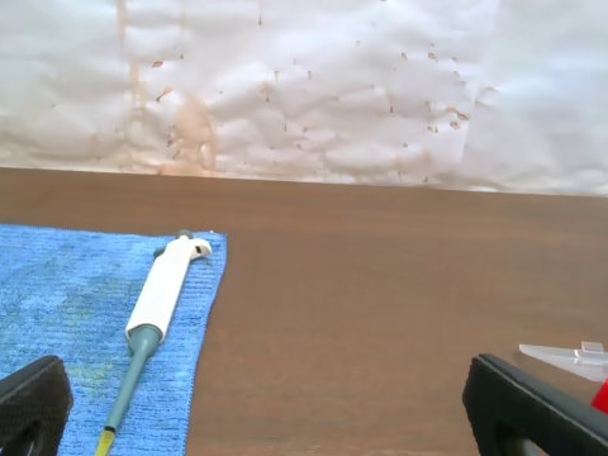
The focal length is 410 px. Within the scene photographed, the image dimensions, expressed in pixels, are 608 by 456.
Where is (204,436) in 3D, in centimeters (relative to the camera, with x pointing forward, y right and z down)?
(25.5, -6.4, 13.3)

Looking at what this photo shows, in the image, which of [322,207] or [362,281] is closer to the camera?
[362,281]

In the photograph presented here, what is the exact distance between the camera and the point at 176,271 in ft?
1.176

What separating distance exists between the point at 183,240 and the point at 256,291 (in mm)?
91

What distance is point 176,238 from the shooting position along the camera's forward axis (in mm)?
412

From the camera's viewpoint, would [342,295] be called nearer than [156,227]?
Yes

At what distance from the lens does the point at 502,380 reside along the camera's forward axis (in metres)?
0.084

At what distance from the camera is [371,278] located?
42.5 centimetres

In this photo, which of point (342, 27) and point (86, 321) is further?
point (342, 27)

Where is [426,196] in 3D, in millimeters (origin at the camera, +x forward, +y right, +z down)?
(607, 171, -44)

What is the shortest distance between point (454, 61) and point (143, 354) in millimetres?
518

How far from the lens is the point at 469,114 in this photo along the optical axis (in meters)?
0.595

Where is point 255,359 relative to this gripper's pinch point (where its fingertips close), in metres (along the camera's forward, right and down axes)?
(0.219, -0.027, 0.065)

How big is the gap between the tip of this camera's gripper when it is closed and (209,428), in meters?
0.196

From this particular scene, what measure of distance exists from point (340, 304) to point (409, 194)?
0.927 feet

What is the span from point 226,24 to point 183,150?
17.9cm

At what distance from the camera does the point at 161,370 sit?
29.1 centimetres

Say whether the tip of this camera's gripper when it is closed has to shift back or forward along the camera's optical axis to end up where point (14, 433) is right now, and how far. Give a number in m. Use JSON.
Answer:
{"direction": "back", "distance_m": 0.020}

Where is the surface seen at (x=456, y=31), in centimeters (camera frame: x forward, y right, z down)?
(54.6, 19.2, -25.1)

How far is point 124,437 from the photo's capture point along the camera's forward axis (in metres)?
0.242

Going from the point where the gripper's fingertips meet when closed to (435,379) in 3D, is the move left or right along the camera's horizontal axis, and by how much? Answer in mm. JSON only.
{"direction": "right", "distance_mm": 108}

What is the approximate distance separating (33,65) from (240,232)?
370mm

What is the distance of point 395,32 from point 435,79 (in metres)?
0.082

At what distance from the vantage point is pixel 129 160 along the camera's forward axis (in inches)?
23.04

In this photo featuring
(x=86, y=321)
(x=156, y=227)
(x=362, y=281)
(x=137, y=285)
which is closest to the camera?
(x=86, y=321)

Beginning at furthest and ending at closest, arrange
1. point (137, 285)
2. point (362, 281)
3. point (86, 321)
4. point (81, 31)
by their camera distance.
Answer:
point (81, 31)
point (362, 281)
point (137, 285)
point (86, 321)

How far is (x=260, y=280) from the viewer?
40.0 centimetres
